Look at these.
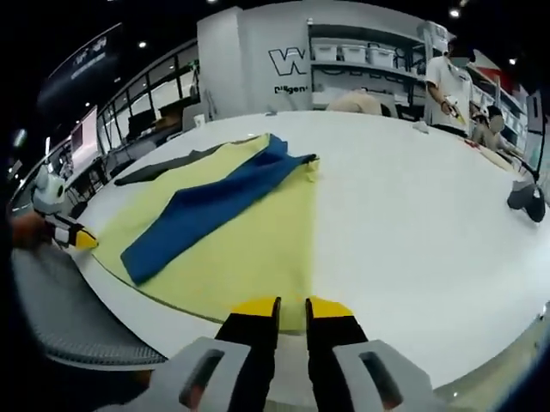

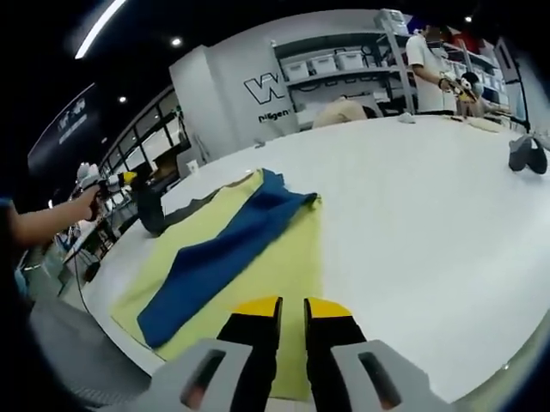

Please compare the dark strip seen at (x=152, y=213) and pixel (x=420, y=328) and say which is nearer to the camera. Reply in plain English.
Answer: Of the dark strip seen at (x=152, y=213) and pixel (x=420, y=328), the camera is closer to pixel (x=420, y=328).
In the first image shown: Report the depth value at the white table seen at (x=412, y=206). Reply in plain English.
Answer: Relative to the camera, the white table seen at (x=412, y=206) sits at a depth of 209 millimeters.
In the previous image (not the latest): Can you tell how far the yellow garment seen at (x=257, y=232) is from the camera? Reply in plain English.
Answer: From the lens, the yellow garment seen at (x=257, y=232) is about 193 millimeters away.
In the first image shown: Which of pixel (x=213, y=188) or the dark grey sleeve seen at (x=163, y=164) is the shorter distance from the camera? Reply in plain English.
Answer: Comparing pixel (x=213, y=188) with the dark grey sleeve seen at (x=163, y=164), the nearer to the camera is pixel (x=213, y=188).
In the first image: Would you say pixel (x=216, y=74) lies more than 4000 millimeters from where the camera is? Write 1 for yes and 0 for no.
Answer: 0
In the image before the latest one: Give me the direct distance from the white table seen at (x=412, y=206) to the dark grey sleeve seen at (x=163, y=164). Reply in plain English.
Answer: The white table seen at (x=412, y=206) and the dark grey sleeve seen at (x=163, y=164) sit about 616 millimeters from each other.
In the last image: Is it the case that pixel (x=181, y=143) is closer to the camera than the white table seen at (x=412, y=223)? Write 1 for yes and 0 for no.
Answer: 0
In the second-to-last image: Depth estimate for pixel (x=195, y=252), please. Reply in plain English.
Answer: From the lens, pixel (x=195, y=252) is about 175 millimeters away.
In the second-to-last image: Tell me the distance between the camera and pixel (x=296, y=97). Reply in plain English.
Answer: The image puts pixel (x=296, y=97) at a depth of 2339 millimeters.
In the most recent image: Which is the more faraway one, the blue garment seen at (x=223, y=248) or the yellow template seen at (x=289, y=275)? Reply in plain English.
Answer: Ranking the blue garment seen at (x=223, y=248) and the yellow template seen at (x=289, y=275) by depth, the farther comes out as the blue garment.
